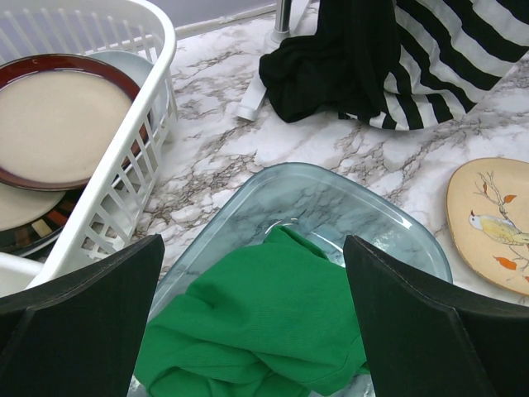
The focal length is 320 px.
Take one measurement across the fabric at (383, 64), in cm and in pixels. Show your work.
True span ≈ 31.4 cm
Endpoints: (260, 64), (512, 64)
Apparent span = 512 - 260 = 252 px
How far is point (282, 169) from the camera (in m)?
0.382
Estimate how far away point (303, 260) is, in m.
0.330
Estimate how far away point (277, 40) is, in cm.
54.9
